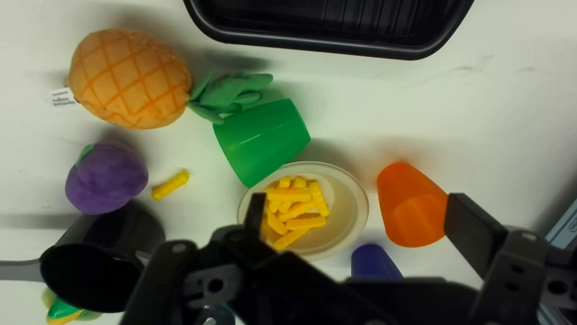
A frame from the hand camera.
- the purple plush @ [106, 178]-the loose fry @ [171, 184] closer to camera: the purple plush
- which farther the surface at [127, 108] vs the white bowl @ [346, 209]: the white bowl @ [346, 209]
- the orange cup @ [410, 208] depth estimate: 0.372 m
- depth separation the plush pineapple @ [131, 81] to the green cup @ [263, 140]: 0.054 m
